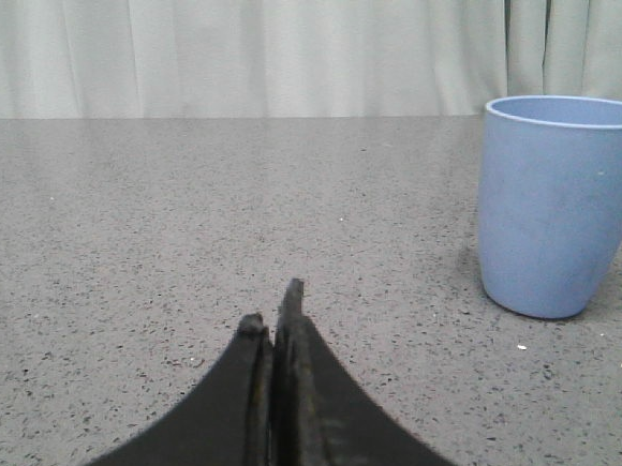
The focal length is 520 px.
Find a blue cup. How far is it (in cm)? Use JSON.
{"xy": [551, 186], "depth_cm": 24.2}
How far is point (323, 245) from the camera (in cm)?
36.7
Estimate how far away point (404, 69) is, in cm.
74.3
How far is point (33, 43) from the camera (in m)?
0.729
